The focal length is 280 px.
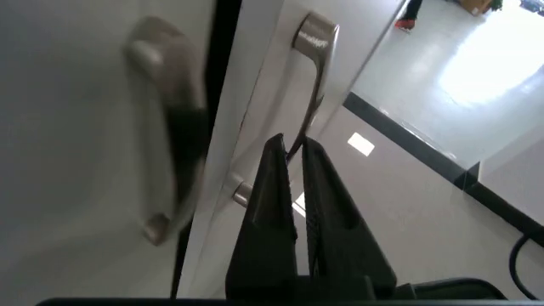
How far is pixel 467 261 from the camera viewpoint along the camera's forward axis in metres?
1.011

